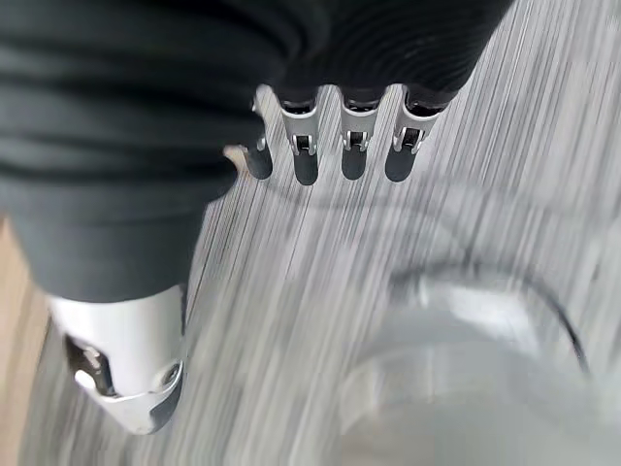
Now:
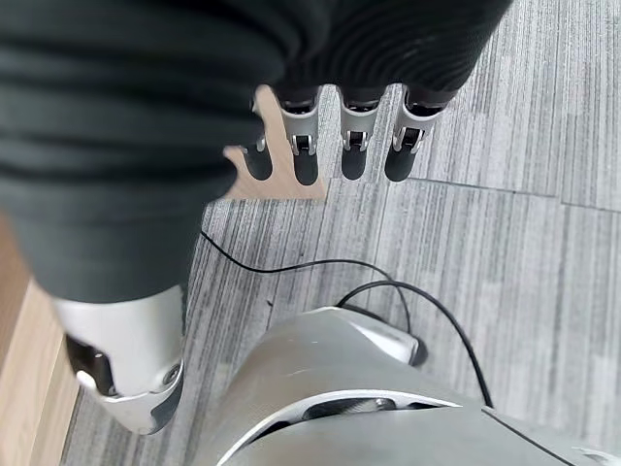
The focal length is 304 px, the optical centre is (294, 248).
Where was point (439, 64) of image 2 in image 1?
on the gripper
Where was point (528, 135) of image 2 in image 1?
[464, 116]
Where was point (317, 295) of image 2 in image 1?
[246, 256]
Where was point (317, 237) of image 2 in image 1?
[252, 203]
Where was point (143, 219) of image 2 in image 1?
on the gripper
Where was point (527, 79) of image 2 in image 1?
hidden
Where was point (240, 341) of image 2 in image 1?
hidden
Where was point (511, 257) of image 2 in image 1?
[423, 237]
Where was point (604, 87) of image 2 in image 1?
[558, 67]
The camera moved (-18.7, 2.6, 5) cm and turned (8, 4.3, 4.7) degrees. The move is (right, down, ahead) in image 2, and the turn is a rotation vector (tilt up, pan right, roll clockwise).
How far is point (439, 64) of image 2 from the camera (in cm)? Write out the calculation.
Same point in image 1: it moves with the camera, so can't triangulate
Estimated depth ≈ 7.7 cm
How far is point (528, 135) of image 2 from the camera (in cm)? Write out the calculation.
Same point in image 1: (464, 116)
Lens distortion: small
With the camera's turn undone = (464, 116) rotated by (-8, -4.3, -4.7) degrees = (419, 156)
Disparity in x = 419 - 528 = -109 px
Pixels from centre = 419 - 294 = 125 px
Depth = (focal length * move right - pixels from centre * move ahead) / disparity = (304 * (-18.7) - 125 * 5) / (-109) = (-5684.8 - 625) / (-109) = -6309.8 / (-109) = 57.9 cm
